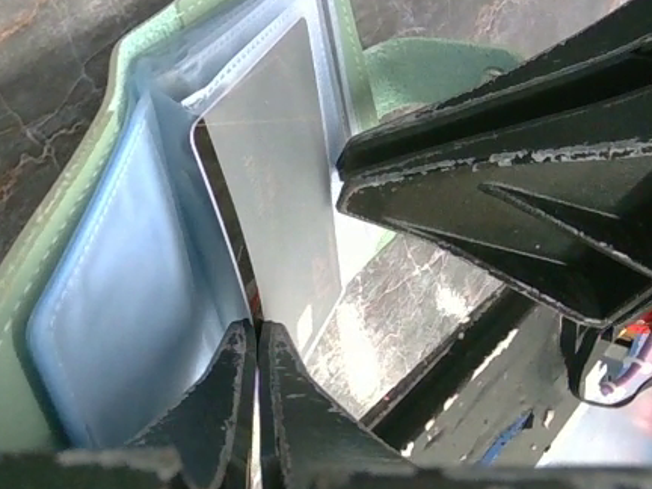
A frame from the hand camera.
Report the depth value at point (80, 44). (in mm) 128 mm
quick q: point (154, 116) under 200 mm from the cam? Write 1 for yes and 0 for no. 1
What's the distance from my viewpoint to point (414, 9)? (in mm) 210 mm
Which of these is closer to the viewer: point (636, 192) or point (3, 245)? Point (3, 245)
If you stretched a string from point (414, 9) straight to point (636, 192), how long would it be? (in mm) 90 mm
